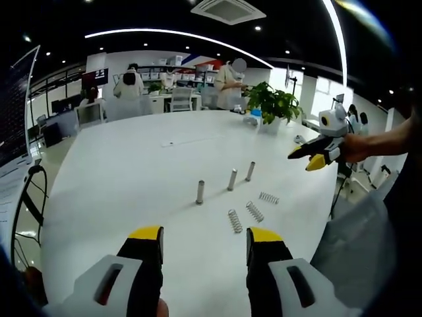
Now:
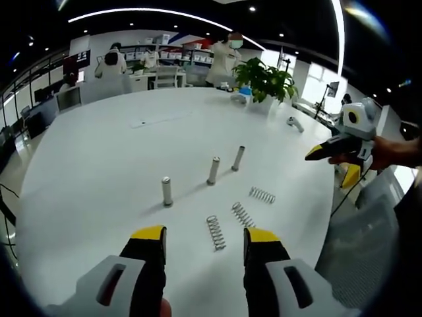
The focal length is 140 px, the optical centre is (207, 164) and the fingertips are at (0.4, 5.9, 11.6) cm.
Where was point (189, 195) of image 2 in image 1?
[214, 198]
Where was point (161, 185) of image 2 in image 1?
[197, 186]
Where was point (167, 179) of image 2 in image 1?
[202, 181]
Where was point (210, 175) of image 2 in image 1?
[229, 183]
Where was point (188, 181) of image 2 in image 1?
[213, 187]
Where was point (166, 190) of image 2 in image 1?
[199, 191]
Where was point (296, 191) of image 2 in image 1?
[297, 195]
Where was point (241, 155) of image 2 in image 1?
[252, 169]
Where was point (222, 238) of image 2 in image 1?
[240, 226]
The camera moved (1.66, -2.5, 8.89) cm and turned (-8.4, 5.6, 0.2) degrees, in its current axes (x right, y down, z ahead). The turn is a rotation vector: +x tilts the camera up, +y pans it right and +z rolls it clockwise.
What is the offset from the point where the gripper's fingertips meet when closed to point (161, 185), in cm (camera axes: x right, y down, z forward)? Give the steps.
In image 1: (197, 186)
Lens distortion: too large to triangulate
Depth by eye ≈ 24.1 cm
Right of the camera ≈ -8.4 cm
Down from the camera ≈ 3.9 cm
From the fingertips = (right, down, depth) − fingertips = (-8.4, 3.9, 24.1) − (0.4, 5.9, 11.6) = (-8.8, -2.0, 12.5) cm
Is that point where the fingertips would close? no
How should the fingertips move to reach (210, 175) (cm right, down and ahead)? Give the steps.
In image 1: (229, 183)
Lens distortion: too large to triangulate
Depth by eye ≈ 25.2 cm
Right of the camera = (x − centre x) × depth ÷ focal length = (210 − 207) × 25.2 ÷ 140 = 0.5 cm
Down from the camera = (y − centre y) × depth ÷ focal length = (175 − 164) × 25.2 ÷ 140 = 2.0 cm
From the fingertips = (right, down, depth) − fingertips = (0.5, 2.0, 25.2) − (0.4, 5.9, 11.6) = (0.1, -3.9, 13.6) cm
Is that point where the fingertips would close? no
